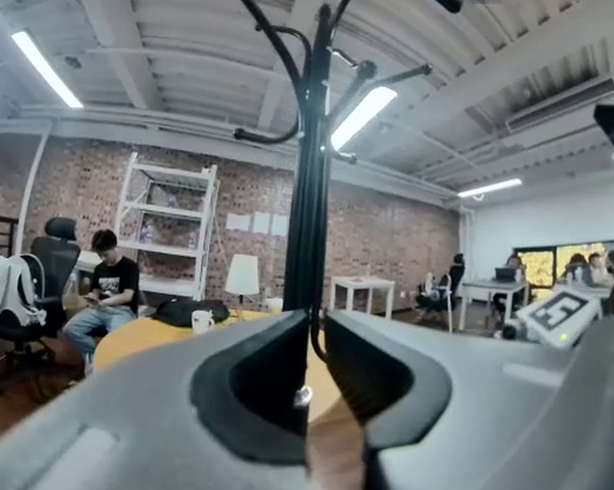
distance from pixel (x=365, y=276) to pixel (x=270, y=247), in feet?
approx 4.8 ft
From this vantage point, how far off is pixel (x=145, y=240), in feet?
The camera is 5.4 ft from pixel (x=145, y=240).
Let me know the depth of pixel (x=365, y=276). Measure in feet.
Approximately 9.7 ft.
